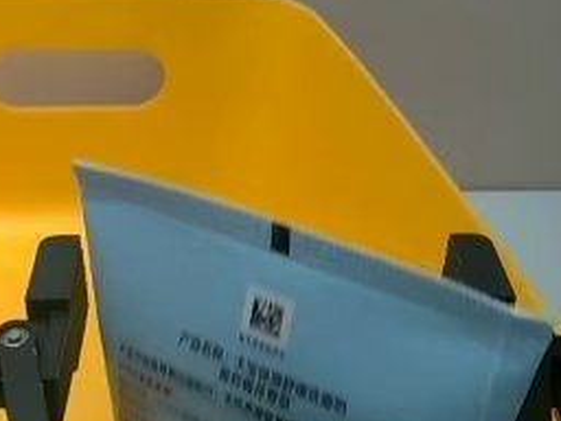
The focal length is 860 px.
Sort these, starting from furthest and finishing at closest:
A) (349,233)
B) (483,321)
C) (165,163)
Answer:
(165,163) > (349,233) > (483,321)

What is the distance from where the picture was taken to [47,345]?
15.1cm

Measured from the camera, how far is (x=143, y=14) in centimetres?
37.1

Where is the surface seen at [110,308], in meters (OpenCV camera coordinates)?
(-0.029, 0.017, 0.150)

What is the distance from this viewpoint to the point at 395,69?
43.8 centimetres

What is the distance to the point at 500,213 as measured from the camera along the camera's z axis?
0.486m

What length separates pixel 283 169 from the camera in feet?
1.296

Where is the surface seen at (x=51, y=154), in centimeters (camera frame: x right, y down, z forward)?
(-10.7, -2.6, 39.8)

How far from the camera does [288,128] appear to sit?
0.387 m

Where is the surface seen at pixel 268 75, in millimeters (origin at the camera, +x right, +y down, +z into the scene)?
(-6, -62, 391)

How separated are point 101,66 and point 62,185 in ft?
0.196

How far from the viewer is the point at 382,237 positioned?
30.0 cm

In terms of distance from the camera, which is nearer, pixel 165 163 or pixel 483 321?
pixel 483 321

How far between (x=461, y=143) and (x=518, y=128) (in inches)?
1.26

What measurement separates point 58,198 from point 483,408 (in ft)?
1.034

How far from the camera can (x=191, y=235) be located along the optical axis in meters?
0.141

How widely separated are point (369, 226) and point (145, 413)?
0.169 meters

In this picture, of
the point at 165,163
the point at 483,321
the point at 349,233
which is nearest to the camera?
the point at 483,321

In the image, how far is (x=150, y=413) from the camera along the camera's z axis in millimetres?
155

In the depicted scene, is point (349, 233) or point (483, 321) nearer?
point (483, 321)

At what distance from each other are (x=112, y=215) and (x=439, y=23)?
317mm

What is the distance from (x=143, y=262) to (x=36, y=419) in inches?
1.17
